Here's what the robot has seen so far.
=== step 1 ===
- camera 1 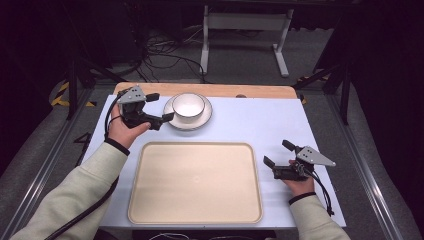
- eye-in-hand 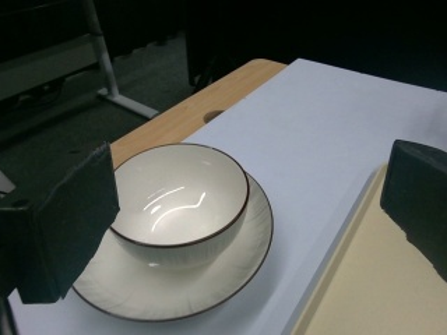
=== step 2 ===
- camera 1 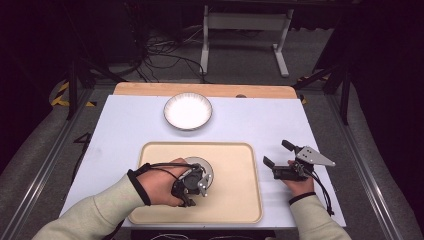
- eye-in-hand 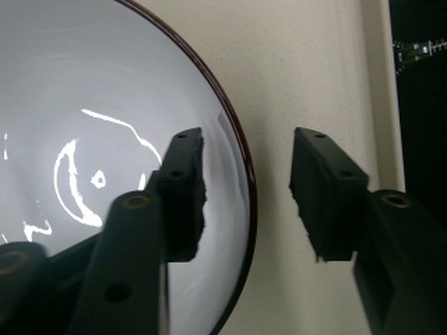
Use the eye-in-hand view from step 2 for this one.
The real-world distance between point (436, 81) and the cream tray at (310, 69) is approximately 2.2 inches.
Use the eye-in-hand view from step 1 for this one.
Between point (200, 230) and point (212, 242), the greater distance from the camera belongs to point (200, 230).
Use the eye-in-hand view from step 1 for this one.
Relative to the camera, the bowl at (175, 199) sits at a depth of 11.8 inches.
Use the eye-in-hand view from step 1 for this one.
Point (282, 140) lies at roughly 15.9 inches from the camera.
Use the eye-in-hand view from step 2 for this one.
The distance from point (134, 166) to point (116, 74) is 1.5 inches.
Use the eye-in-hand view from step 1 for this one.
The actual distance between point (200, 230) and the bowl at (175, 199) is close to 1.6 inches.
